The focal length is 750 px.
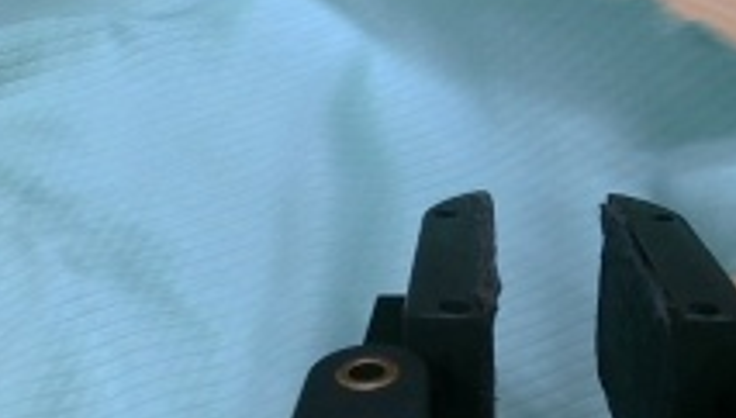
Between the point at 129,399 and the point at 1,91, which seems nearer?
the point at 129,399

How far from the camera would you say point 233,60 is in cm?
18.0

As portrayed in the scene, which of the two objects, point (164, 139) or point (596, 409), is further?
point (164, 139)

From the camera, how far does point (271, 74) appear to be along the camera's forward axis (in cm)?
17.5

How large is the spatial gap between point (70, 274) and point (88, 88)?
0.158 feet

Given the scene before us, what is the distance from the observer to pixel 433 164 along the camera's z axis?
156 mm

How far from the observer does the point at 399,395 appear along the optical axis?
0.068 m

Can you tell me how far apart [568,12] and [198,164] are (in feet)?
0.291

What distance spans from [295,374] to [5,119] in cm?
9.3

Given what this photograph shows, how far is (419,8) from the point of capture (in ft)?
0.588

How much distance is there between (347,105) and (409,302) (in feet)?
0.315

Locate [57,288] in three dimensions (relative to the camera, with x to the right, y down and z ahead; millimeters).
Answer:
(-58, 15, 153)

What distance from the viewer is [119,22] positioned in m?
0.192

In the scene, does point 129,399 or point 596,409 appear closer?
point 596,409

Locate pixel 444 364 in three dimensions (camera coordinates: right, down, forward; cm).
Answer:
(0.8, 1.6, 7.5)

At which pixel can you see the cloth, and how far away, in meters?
[105, 133], 0.173 meters

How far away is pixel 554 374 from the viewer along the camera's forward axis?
11.4 centimetres

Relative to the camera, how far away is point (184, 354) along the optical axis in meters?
0.141
